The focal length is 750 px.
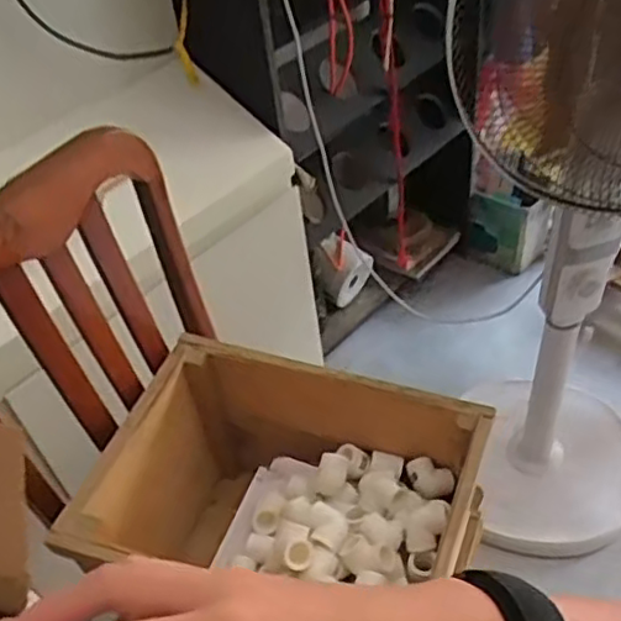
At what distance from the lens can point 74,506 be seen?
31.24 inches

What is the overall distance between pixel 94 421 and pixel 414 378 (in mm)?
1084

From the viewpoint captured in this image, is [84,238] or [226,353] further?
[226,353]

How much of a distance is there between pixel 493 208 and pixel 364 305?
0.460 meters

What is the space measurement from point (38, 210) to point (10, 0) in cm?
44.5

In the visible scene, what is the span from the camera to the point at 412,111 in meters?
1.743

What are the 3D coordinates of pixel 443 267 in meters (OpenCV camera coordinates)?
(0.393, -0.122, 2.204)

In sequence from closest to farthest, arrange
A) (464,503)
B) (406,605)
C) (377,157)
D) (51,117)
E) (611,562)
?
(406,605) < (464,503) < (51,117) < (611,562) < (377,157)

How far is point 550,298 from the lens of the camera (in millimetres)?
1200

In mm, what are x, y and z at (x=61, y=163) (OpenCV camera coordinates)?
(-227, -131, 746)

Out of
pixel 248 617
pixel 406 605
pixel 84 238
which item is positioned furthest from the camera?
pixel 84 238

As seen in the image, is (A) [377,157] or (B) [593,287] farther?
(A) [377,157]

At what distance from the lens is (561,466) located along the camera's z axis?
4.958ft

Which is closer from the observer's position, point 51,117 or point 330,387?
point 330,387

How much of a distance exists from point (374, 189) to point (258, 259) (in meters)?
0.427

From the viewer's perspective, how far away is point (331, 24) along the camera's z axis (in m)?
1.460

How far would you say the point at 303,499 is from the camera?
86.6 centimetres

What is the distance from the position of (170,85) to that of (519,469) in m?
0.958

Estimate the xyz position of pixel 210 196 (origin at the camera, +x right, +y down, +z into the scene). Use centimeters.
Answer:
(-17.1, -19.3, 138.7)

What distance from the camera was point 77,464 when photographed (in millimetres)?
1091

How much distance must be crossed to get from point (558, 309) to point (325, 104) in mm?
629

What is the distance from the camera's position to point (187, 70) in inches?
49.24

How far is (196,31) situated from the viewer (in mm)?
1325
